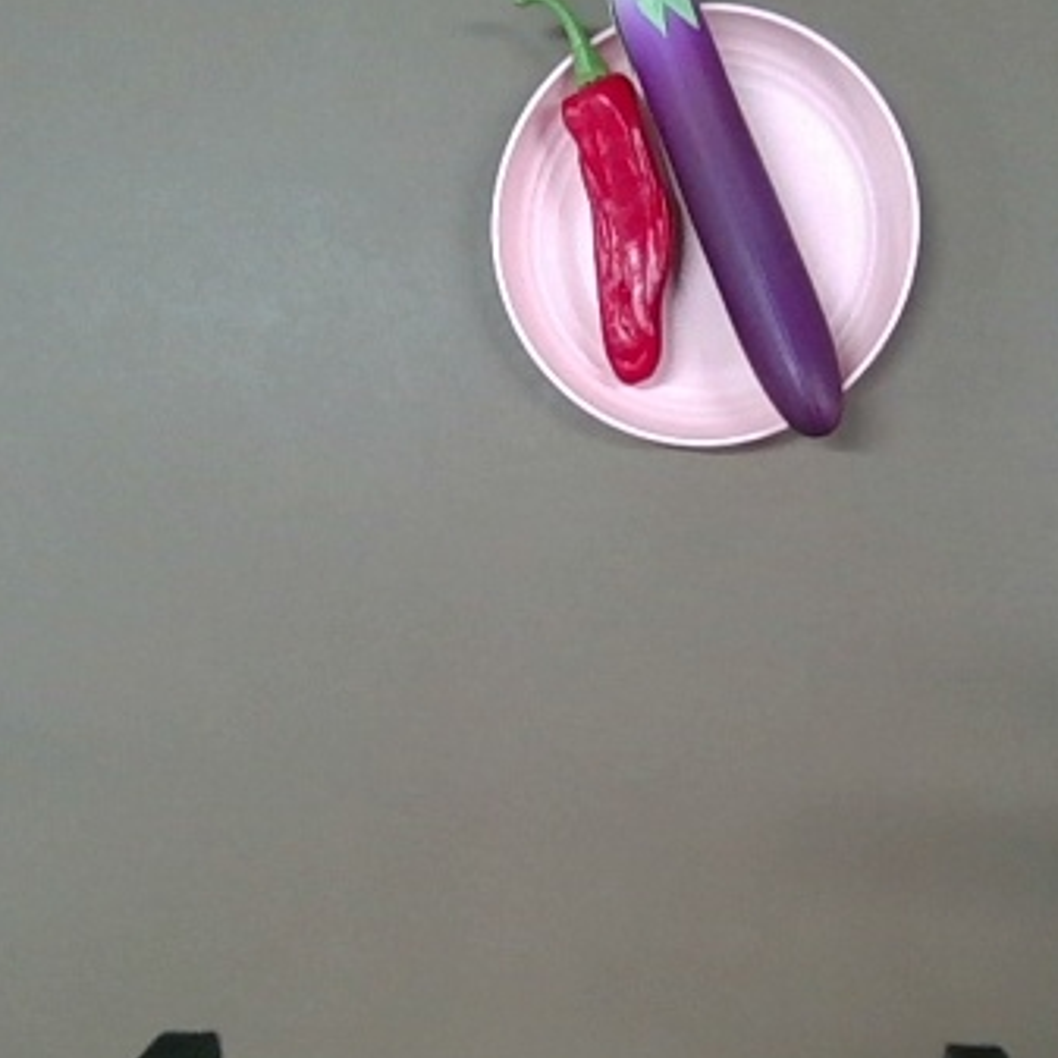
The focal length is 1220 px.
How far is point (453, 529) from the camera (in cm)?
61.9
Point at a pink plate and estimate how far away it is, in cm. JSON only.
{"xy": [827, 136], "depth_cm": 56.7}
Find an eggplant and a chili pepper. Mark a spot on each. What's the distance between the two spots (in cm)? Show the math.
Eggplant: at (745, 233), depth ≈ 53.6 cm
Chili pepper: at (604, 120), depth ≈ 54.4 cm
Offset in the image plane ≈ 8.3 cm
Depth offset = 54.4 - 53.6 = 0.8 cm
Total distance = √(offset in the image plane² + depth offset²) = √(8.3² + 0.8²) = 8.3 cm
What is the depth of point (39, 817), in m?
0.660
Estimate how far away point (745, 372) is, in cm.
59.2
